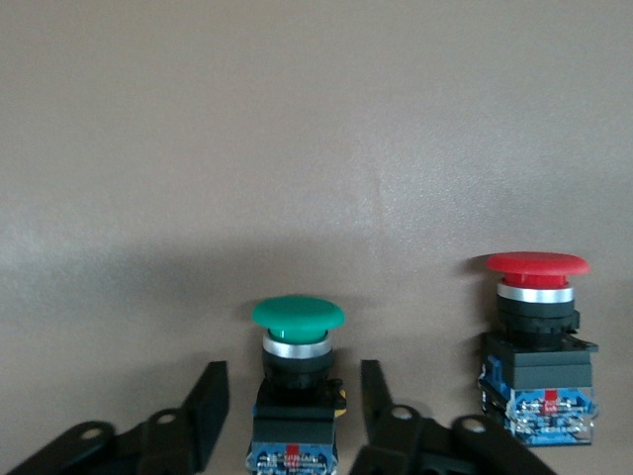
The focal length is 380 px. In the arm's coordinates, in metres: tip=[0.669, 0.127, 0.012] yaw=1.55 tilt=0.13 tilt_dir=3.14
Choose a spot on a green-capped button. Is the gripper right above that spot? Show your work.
Green-capped button: pixel (297, 314)
Spot straight below the gripper: (293, 378)
Error right in the picture ≈ 0.002 m
Error up in the picture ≈ 0.029 m
Picture right, in the arm's axes = (cos(yaw), sin(yaw)) = (cos(1.55), sin(1.55)) = (0.021, 1.000)
Picture up, in the arm's axes = (-sin(yaw), cos(yaw)) = (-1.000, 0.021)
Move = error right × picture right + error up × picture up = 0.002 × (0.021, 1.000) + 0.029 × (-1.000, 0.021) = (-0.029, 0.003) m
Goal = tip + move = (0.669, 0.127) + (-0.029, 0.003) = (0.640, 0.130) m
Distance to move = √((-0.029)² + 0.003²) = 0.029 m
Lined up (within 0.02 m)? 0.029 ≥ 0.02, so no
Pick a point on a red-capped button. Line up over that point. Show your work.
Red-capped button: pixel (537, 264)
Spot straight below the gripper: (293, 378)
Error right in the picture ≈ 0.100 m
Error up in the picture ≈ 0.048 m
Picture right, in the arm's axes = (cos(yaw), sin(yaw)) = (cos(1.55), sin(1.55)) = (0.021, 1.000)
Picture up, in the arm's axes = (-sin(yaw), cos(yaw)) = (-1.000, 0.021)
Move = error right × picture right + error up × picture up = 0.100 × (0.021, 1.000) + 0.048 × (-1.000, 0.021) = (-0.046, 0.101) m
Goal = tip + move = (0.669, 0.127) + (-0.046, 0.101) = (0.623, 0.228) m
Distance to move = √((-0.046)² + 0.101²) = 0.111 m
Lined up to begin with (within 0.02 m)? 0.111 ≥ 0.02, so no
